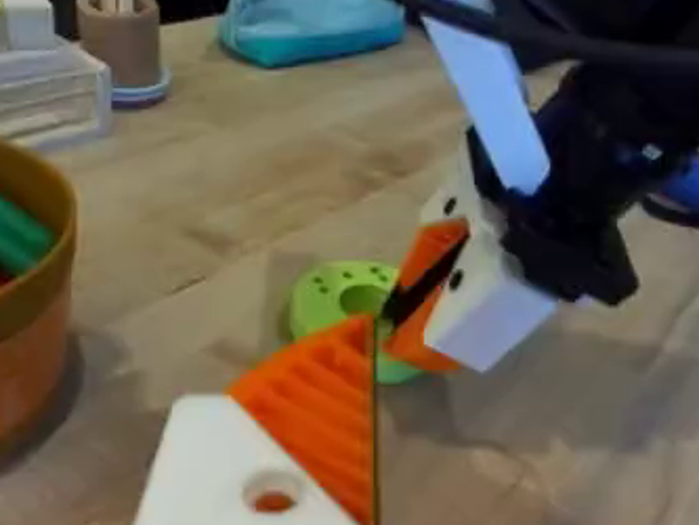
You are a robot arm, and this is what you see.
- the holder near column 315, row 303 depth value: 41.6 cm
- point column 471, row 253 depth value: 32.6 cm
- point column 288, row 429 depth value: 12.0 cm
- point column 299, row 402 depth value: 12.7 cm
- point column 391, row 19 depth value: 80.1 cm
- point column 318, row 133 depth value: 62.7 cm
